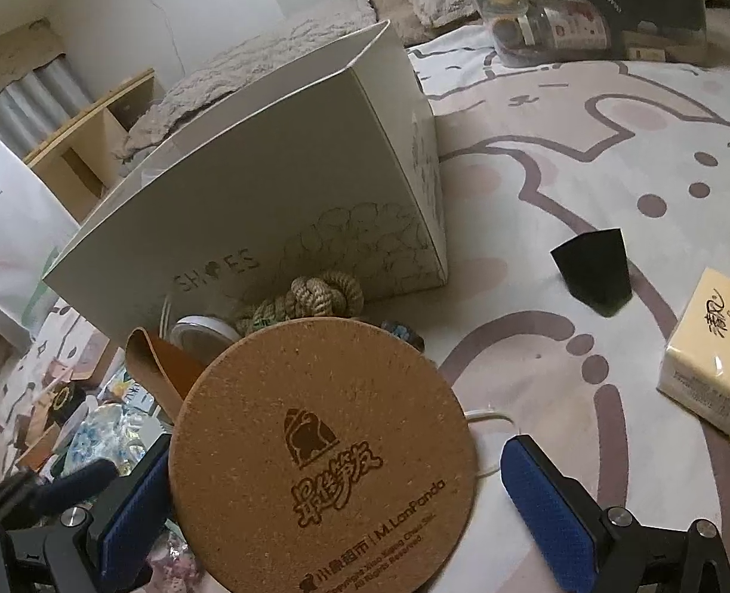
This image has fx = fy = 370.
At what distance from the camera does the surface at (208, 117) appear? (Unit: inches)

Approximately 14.7 inches.

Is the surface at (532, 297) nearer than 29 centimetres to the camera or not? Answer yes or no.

Yes.

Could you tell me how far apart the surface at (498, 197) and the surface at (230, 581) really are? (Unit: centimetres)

I get 23.5 centimetres.

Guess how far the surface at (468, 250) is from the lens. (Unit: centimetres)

I'd say 19.6 centimetres.

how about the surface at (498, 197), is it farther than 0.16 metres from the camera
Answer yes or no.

Yes.

